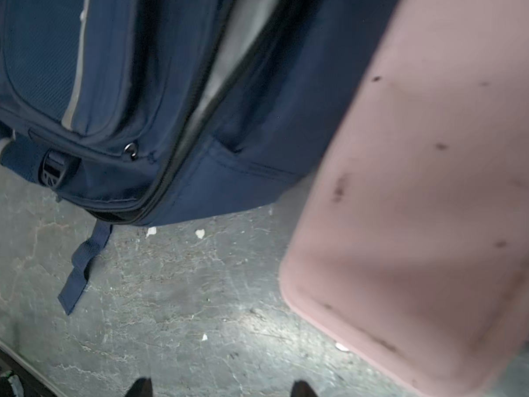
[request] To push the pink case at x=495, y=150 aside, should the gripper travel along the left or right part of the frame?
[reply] right
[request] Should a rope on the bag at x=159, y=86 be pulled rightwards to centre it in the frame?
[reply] yes
